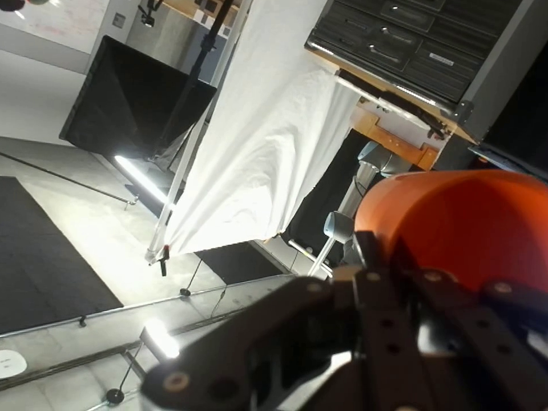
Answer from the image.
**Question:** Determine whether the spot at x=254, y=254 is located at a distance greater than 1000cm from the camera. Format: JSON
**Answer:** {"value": false}

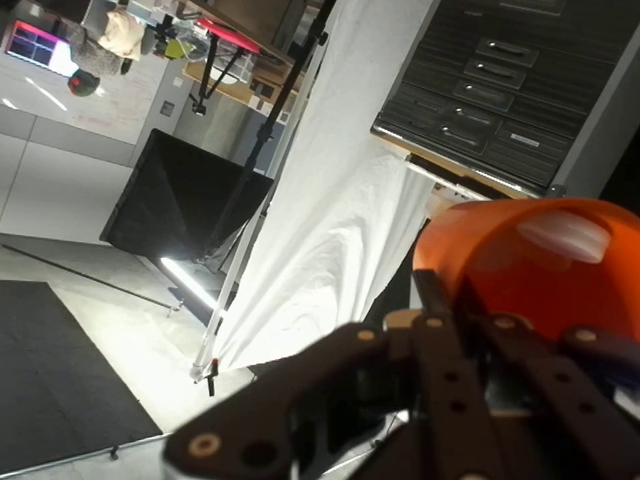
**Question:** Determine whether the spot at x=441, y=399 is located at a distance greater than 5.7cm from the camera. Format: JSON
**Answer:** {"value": true}

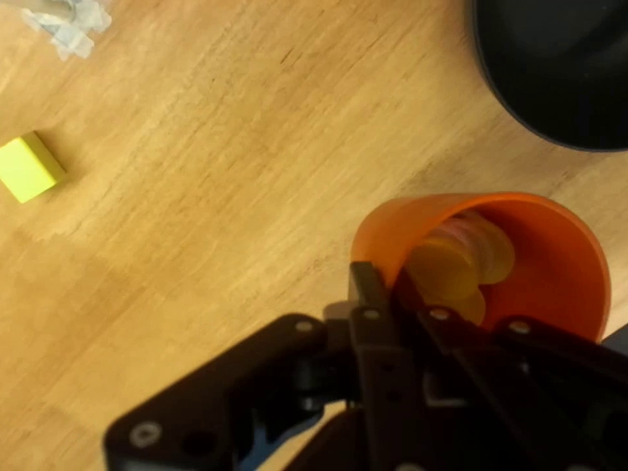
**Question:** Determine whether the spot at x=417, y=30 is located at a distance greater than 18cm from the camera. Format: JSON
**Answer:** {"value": true}

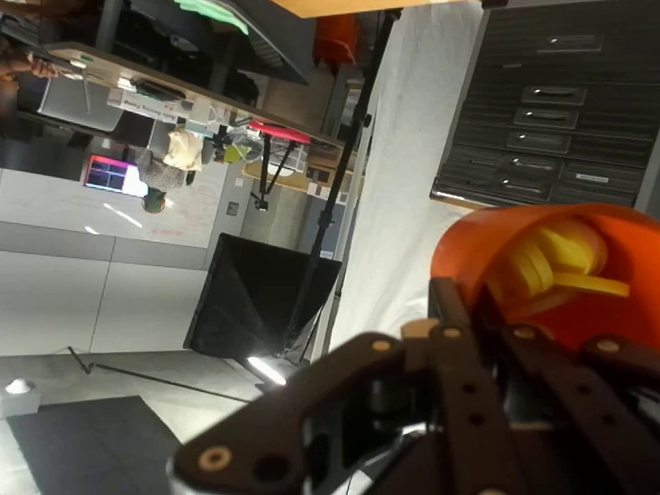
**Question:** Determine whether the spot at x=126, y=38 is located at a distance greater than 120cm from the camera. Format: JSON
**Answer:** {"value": true}

